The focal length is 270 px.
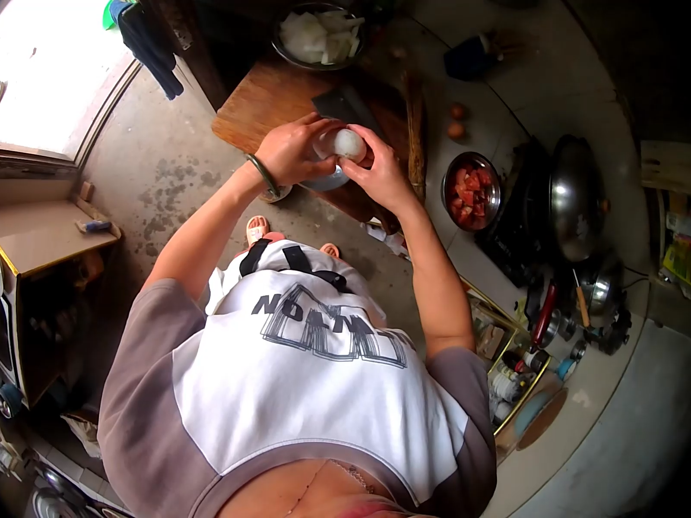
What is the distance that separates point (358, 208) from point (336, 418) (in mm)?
432

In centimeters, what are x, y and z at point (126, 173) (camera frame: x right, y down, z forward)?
(-120.1, -47.5, 103.3)

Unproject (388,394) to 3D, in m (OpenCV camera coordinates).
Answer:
(0.037, 0.113, 0.200)

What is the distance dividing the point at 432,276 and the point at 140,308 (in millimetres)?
374

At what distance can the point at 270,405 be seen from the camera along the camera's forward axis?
0.170m

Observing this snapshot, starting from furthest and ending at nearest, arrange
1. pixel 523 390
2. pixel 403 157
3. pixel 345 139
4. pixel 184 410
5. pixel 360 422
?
pixel 523 390
pixel 403 157
pixel 345 139
pixel 360 422
pixel 184 410

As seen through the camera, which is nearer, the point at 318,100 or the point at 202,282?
the point at 202,282

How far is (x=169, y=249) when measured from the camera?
0.276 m

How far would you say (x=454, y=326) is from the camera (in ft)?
1.144

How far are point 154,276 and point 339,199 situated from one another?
0.363 meters

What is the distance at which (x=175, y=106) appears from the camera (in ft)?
3.346

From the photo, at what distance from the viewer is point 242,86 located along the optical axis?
42.8 cm

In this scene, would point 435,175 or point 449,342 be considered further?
point 435,175

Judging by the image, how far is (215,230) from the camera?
0.293 metres

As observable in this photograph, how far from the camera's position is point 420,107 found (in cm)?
48.3

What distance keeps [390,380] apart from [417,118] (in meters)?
0.500

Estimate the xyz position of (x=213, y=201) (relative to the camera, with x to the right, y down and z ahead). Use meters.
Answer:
(-0.159, -0.069, 0.289)

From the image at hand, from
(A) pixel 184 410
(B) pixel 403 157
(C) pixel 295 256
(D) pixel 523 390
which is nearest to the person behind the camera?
(A) pixel 184 410

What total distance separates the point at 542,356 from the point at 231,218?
1.836 m

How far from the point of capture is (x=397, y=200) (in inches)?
13.24

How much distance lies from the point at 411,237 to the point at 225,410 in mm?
301

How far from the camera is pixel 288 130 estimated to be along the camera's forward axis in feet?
0.994
